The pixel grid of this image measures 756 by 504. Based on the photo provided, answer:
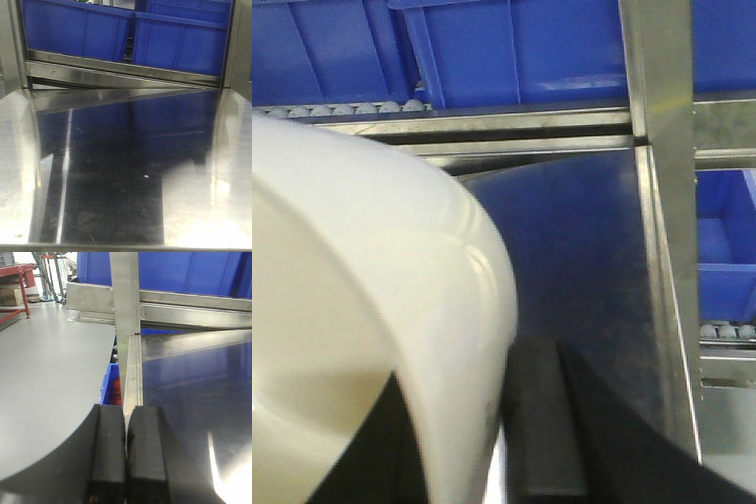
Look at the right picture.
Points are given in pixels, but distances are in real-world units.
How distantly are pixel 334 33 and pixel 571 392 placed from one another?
0.706 meters

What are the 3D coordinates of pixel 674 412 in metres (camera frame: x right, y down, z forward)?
(0.108, 0.102, 0.340)

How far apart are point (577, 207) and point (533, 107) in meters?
0.170

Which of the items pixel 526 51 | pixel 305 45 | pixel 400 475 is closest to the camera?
pixel 400 475

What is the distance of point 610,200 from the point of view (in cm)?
53.0

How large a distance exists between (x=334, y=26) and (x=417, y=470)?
71.3 centimetres

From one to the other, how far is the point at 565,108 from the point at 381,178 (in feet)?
1.819

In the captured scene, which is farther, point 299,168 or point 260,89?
point 260,89

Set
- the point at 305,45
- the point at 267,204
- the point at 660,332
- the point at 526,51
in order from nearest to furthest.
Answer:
the point at 267,204, the point at 660,332, the point at 526,51, the point at 305,45

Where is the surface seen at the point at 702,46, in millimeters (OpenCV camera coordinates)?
(215, -223, 566)

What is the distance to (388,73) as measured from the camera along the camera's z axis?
705 millimetres

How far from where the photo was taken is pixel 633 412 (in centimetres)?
9.1

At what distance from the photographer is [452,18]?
0.592 metres

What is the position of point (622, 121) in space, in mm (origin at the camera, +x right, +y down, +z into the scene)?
(138, -152, 605)

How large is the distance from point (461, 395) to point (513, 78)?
0.598 meters

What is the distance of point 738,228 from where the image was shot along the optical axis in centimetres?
107.5

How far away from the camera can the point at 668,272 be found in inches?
17.19

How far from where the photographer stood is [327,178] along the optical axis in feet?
0.286

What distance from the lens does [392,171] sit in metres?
0.105

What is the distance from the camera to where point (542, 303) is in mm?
446

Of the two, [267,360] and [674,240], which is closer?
[267,360]

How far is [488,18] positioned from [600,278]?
0.335 metres
